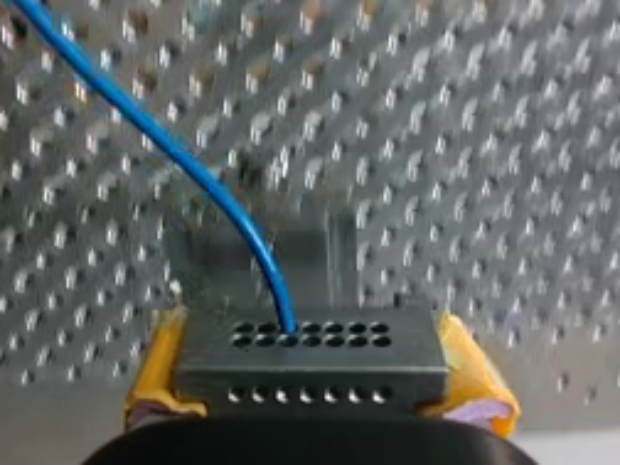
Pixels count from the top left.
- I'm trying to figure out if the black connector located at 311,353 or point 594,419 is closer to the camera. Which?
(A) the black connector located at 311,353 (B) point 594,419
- A
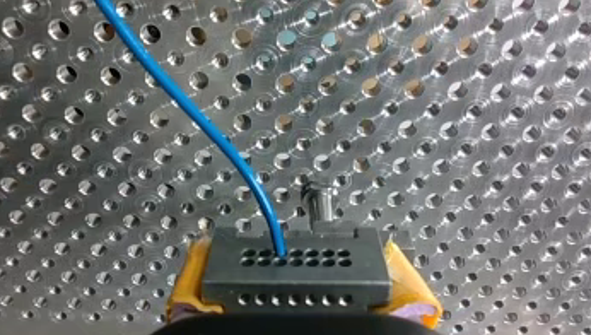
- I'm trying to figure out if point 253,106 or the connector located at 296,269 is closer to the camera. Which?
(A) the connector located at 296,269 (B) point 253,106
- A
